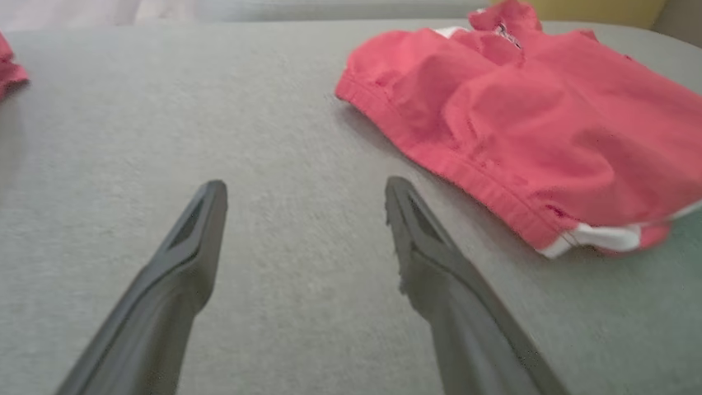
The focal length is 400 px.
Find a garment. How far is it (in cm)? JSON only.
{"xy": [541, 115], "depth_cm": 24.2}
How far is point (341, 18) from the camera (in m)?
0.72
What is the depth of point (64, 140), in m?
0.27
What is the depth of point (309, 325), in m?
0.19
